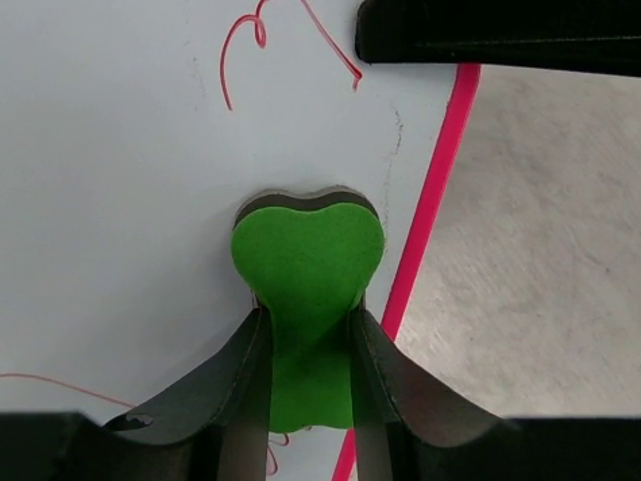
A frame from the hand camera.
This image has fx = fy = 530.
(1) Point to a green eraser.
Solution: column 305, row 258
(2) What depth would a depth sensor at the camera report for the point at column 471, row 156?
Solution: Around 31.3 centimeters.
(3) farther from camera: the point at column 81, row 338 than the point at column 563, row 376? Yes or no?
Solution: no
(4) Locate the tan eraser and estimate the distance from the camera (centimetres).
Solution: This image doesn't seem to have a tan eraser in it.
